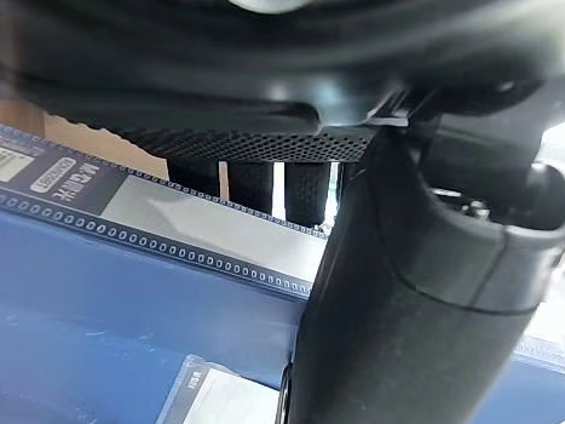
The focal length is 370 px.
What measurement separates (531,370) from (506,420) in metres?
0.023

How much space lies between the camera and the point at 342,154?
0.093 meters

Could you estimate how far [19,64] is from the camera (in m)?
0.058

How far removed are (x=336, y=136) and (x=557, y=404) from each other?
106mm

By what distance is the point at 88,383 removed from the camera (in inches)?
4.83

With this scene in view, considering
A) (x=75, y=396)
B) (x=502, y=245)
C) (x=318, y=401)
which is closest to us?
(x=502, y=245)

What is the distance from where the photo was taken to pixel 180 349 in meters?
0.106

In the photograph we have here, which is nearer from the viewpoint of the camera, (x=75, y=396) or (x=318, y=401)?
(x=318, y=401)

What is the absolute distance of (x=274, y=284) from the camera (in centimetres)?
9.7

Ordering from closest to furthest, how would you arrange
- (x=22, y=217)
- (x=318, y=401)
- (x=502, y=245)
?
(x=502, y=245) < (x=318, y=401) < (x=22, y=217)

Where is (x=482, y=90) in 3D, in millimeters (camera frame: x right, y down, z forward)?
(28, -17, 53)

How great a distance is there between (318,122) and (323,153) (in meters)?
0.032

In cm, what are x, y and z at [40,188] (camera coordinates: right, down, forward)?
(-6.7, -0.6, 10.4)

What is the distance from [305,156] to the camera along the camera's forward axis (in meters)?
0.097

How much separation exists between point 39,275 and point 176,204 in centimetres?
4.3

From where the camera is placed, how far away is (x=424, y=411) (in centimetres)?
6.7

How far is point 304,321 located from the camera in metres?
0.085

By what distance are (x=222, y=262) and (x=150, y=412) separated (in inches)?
2.65

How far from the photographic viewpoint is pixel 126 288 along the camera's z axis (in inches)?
3.89

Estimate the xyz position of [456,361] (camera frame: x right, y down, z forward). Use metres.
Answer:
(0.029, 0.025, 0.060)

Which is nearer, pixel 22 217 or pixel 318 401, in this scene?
pixel 318 401
